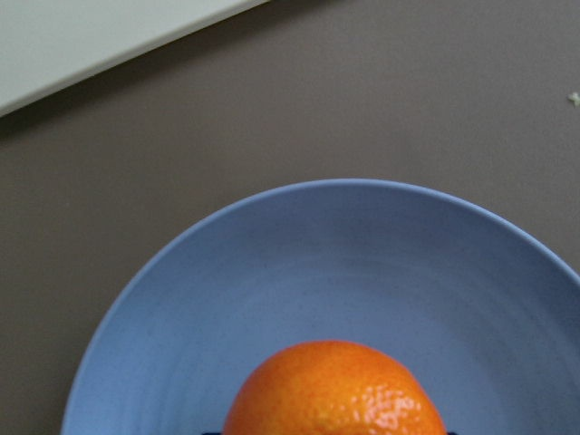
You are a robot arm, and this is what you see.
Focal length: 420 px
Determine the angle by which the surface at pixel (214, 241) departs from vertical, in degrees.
~44°
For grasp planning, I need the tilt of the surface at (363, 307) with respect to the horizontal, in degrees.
~3°
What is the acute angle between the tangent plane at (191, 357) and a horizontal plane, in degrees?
~23°
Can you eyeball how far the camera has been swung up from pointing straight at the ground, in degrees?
~10°
